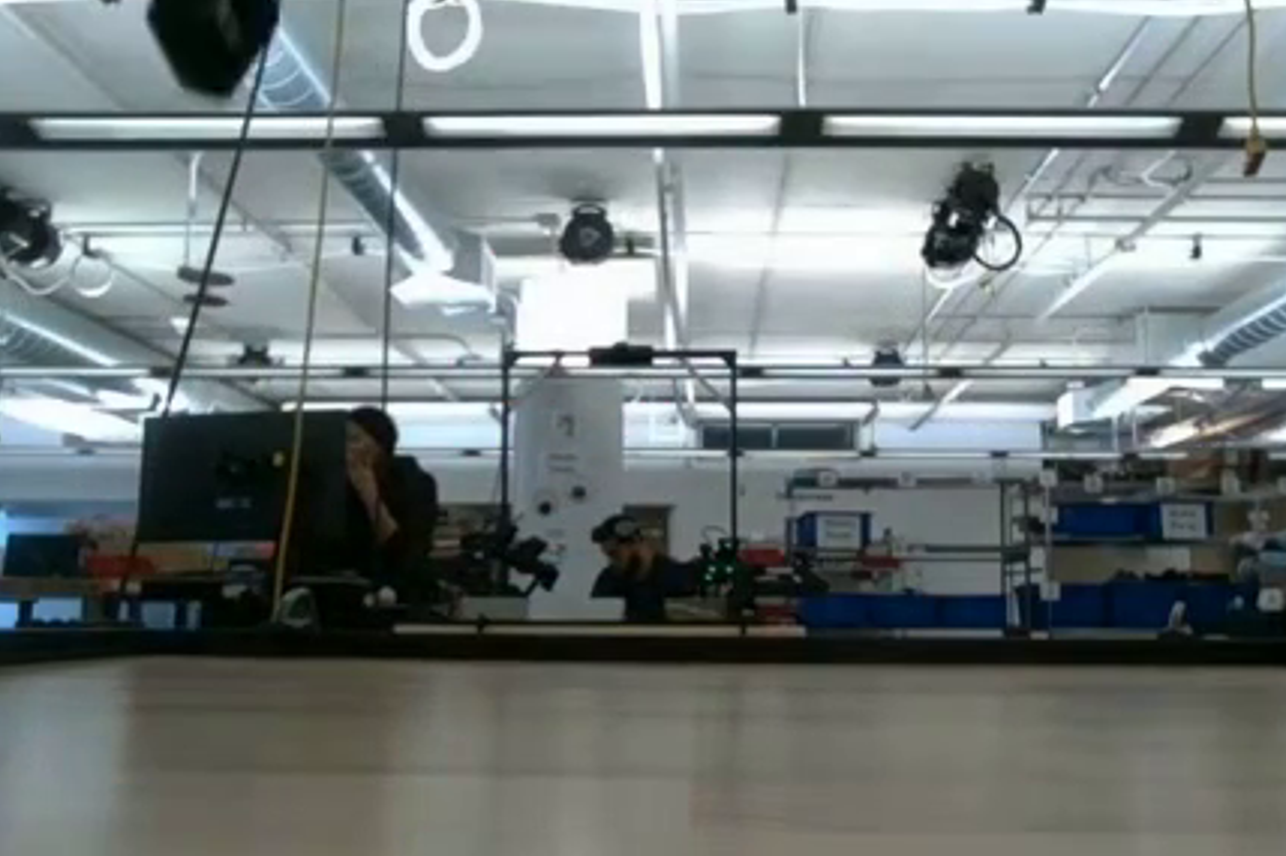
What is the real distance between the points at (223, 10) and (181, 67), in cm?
3.1
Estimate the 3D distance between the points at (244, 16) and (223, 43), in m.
0.020
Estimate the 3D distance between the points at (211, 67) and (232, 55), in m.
0.023
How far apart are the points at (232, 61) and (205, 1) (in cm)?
5.1
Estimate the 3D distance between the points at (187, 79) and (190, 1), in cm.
5.2
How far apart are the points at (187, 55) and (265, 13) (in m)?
0.054
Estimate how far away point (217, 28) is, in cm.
44.0
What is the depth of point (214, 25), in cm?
43.9
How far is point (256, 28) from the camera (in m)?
0.451
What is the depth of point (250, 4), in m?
0.458
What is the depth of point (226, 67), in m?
0.445
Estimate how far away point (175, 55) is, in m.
0.424
